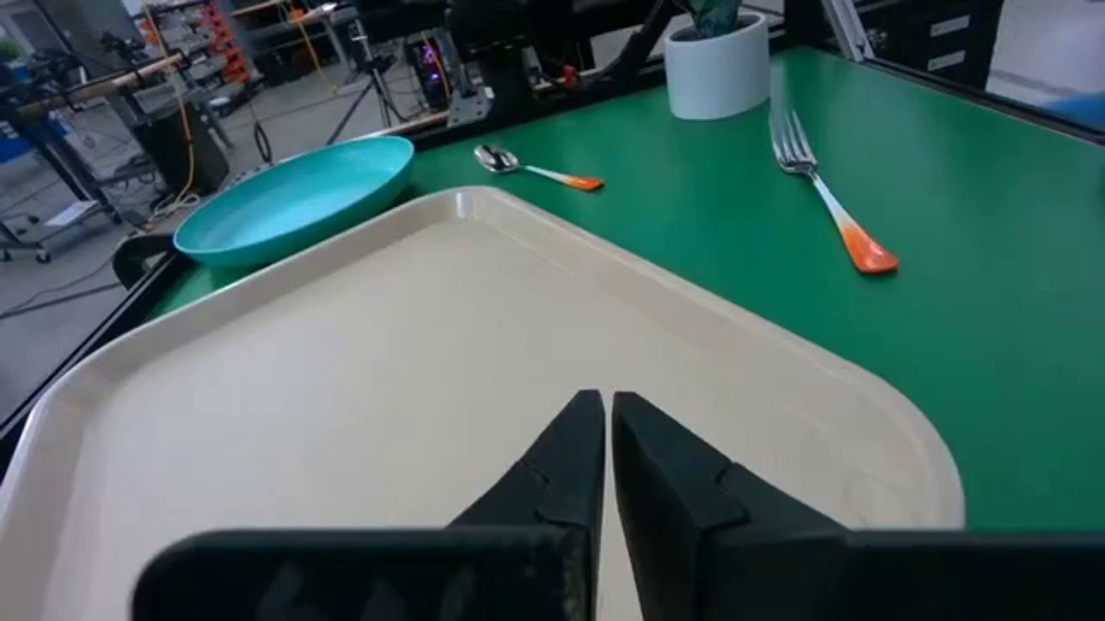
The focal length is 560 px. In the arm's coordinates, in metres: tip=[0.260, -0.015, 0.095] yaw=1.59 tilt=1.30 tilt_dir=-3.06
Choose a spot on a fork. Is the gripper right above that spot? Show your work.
Fork: at (872, 259)
Spot straight below the gripper: below the picture
Offset right in the picture ≈ 0.131 m
Offset up in the picture ≈ 0.167 m
Picture right, in the arm's axes = (cos(yaw), sin(yaw)) = (cos(1.59), sin(1.59)) = (-0.019, 1.000)
Picture up, in the arm's axes = (-sin(yaw), cos(yaw)) = (-1.000, -0.019)
Move = offset right × picture right + offset up × picture up = 0.131 × (-0.019, 1.000) + 0.167 × (-1.000, -0.019) = (-0.169, 0.128) m
Target = tip + move = (0.260, -0.015) + (-0.169, 0.128) = (0.091, 0.113) m
Distance to move = √((-0.169)² + 0.128²) = 0.212 m
Lined up (within 0.02 m)? 0.212 ≥ 0.02, so no
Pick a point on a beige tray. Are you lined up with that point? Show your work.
Beige tray: at (332, 399)
Spot straight below the gripper: below the picture
Offset right in the picture ≈ -0.150 m
Offset up in the picture ≈ 0.128 m
Picture right, in the arm's axes = (cos(yaw), sin(yaw)) = (cos(1.59), sin(1.59)) = (-0.019, 1.000)
Picture up, in the arm's axes = (-sin(yaw), cos(yaw)) = (-1.000, -0.019)
Move = offset right × picture right + offset up × picture up = -0.150 × (-0.019, 1.000) + 0.128 × (-1.000, -0.019) = (-0.125, -0.152) m
Target = tip + move = (0.260, -0.015) + (-0.125, -0.152) = (0.135, -0.167) m
Distance to move = √((-0.125)² + (-0.152)²) = 0.197 m
Lined up (within 0.02 m)? 0.197 ≥ 0.02, so no
